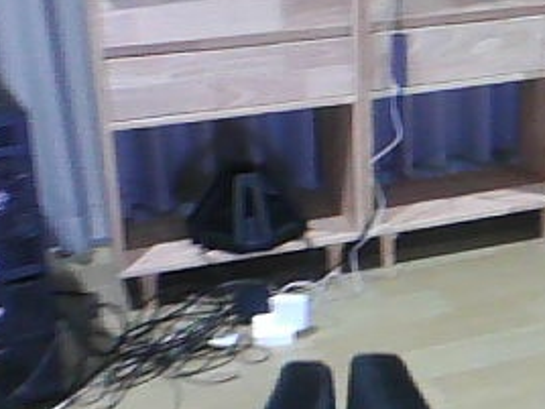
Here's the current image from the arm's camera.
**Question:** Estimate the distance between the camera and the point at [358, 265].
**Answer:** The distance from the camera to the point at [358, 265] is 2.51m.

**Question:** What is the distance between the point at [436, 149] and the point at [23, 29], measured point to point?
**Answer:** The point at [436, 149] and the point at [23, 29] sit about 1.14m from each other.

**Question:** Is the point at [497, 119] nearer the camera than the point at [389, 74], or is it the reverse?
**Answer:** In the comparison between the point at [497, 119] and the point at [389, 74], the closer to the camera is the point at [389, 74].

